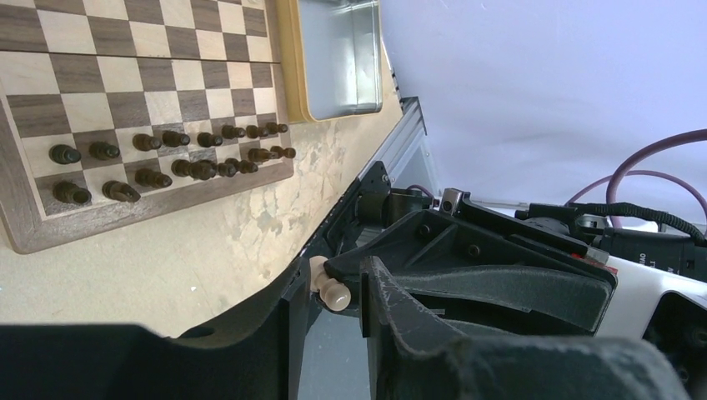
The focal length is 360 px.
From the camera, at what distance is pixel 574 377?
31mm

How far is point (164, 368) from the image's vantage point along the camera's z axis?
4.1 cm

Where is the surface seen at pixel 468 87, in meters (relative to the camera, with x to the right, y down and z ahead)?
(0.215, -0.227, 0.703)

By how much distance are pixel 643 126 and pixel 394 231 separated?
61.6 centimetres

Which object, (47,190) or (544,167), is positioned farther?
(544,167)

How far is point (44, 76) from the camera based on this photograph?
262mm

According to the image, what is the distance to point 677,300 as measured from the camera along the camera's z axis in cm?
14.9

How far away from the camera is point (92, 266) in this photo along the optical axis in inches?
12.74

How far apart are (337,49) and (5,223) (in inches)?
17.93

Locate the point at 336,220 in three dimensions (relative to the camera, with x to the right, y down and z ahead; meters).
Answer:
(-0.037, 0.028, 0.599)

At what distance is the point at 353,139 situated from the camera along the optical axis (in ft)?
2.069

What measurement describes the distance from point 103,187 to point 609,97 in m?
0.705

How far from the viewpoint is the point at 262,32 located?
1.359 ft

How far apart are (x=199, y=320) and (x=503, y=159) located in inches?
25.82

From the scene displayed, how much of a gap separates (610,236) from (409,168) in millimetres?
578

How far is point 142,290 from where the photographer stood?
36.2 cm

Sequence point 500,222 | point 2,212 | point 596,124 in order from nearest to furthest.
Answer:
point 500,222
point 2,212
point 596,124

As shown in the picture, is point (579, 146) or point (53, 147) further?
point (579, 146)

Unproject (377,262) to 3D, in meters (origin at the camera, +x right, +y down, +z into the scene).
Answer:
(0.007, 0.022, 0.134)

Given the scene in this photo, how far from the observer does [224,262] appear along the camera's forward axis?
440 mm

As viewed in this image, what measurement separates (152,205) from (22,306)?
12.3 cm

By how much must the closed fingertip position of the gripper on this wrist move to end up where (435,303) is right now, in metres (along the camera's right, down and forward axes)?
(0.044, 0.023, 0.021)

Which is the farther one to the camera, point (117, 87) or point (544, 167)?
point (544, 167)

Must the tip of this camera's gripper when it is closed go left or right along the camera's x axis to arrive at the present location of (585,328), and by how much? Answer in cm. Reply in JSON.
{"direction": "right", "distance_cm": 11.0}

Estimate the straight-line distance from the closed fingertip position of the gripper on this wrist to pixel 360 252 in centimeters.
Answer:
2.8

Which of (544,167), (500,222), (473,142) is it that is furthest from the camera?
(473,142)

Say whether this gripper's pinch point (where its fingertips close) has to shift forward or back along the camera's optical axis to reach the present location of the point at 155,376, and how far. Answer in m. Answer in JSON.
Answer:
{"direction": "back", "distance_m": 0.108}
